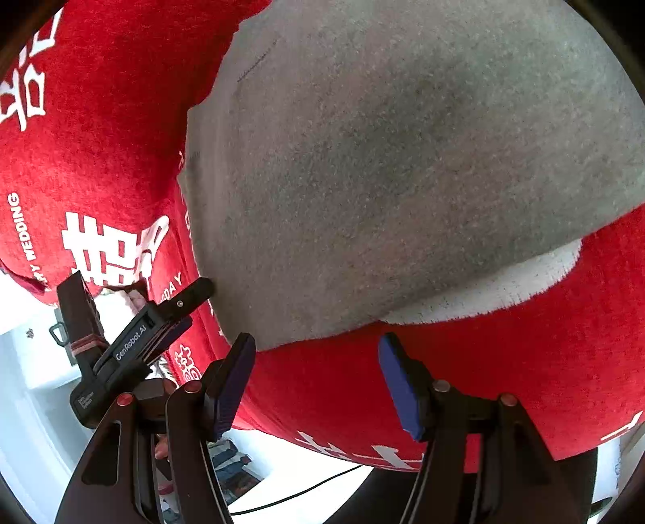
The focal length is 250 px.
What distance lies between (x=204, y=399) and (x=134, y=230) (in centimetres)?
46.9

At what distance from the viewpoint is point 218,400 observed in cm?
7.2

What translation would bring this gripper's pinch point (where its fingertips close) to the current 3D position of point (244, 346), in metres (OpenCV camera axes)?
(-0.034, -0.004, -0.021)

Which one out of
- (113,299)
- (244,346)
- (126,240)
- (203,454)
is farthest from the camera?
(113,299)

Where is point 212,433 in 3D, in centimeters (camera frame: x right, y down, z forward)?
(-3.4, 5.1, 6.3)

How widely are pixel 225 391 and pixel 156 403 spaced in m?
0.030

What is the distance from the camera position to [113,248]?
41.1cm

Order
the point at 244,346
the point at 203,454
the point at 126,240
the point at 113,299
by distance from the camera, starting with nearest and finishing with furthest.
1. the point at 203,454
2. the point at 244,346
3. the point at 126,240
4. the point at 113,299

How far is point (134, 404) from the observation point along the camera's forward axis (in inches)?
2.46

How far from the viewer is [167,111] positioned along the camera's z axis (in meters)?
0.211

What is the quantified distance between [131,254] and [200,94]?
41.1cm

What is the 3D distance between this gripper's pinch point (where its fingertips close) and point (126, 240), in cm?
49.6

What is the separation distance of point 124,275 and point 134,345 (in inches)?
22.55

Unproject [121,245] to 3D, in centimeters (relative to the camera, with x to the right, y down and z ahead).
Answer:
(-42.2, -6.4, 41.1)

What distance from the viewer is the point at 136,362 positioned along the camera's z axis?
0.405 feet

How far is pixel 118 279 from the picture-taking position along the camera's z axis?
0.533m

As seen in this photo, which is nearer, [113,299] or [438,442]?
[438,442]

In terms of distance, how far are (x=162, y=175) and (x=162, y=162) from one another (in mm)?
28

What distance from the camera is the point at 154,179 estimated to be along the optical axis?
0.998 ft

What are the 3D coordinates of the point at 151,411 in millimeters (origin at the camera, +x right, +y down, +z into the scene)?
(-60, 50, 65)

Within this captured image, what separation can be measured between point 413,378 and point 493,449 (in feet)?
0.141

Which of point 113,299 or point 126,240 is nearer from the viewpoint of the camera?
point 126,240

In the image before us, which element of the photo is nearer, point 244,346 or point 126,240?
point 244,346

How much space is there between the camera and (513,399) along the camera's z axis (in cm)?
6.2

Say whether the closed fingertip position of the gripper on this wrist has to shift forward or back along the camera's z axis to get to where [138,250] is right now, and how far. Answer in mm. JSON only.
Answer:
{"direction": "forward", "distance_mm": 325}

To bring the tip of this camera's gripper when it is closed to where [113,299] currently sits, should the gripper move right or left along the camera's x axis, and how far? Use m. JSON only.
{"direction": "left", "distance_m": 0.611}

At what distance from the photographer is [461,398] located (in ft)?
0.223
